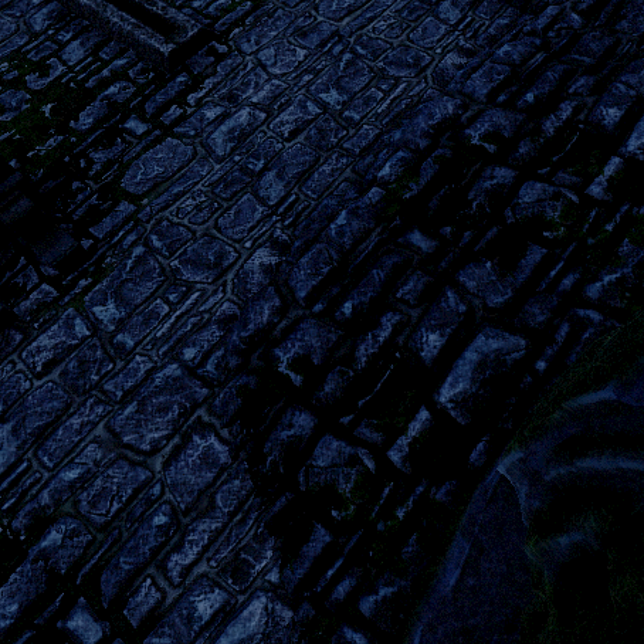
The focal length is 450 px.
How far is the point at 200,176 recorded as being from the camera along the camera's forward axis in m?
5.11

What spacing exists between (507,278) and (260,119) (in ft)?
11.3

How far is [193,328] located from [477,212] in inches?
113

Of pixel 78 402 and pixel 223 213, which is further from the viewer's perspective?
pixel 223 213

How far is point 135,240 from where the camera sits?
485 centimetres

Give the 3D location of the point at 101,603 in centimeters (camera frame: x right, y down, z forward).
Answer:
(-167, 214, 358)

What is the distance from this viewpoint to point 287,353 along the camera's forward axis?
402cm

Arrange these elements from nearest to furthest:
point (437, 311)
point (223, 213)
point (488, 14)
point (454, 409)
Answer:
point (454, 409), point (437, 311), point (223, 213), point (488, 14)

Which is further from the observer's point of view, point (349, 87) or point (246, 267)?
point (349, 87)

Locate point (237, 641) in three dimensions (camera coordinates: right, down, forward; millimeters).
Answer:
(-610, 2343, 3388)

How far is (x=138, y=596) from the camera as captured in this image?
141 inches

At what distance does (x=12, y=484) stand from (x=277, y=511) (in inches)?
89.8

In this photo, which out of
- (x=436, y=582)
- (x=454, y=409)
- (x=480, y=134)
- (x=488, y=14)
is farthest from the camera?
(x=488, y=14)

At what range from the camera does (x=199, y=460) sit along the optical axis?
3.92 metres

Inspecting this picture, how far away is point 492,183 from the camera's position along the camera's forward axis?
4.15m

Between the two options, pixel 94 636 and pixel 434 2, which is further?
pixel 434 2

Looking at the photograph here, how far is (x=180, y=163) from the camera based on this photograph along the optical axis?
17.1ft

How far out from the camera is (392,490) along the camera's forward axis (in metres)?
3.42

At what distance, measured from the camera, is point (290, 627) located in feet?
11.1

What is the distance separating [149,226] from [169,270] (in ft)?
2.01

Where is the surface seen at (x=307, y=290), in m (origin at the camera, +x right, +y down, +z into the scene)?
(-0.13, -0.29, 4.15)

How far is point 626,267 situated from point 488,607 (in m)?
2.75

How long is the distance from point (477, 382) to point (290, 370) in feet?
5.13
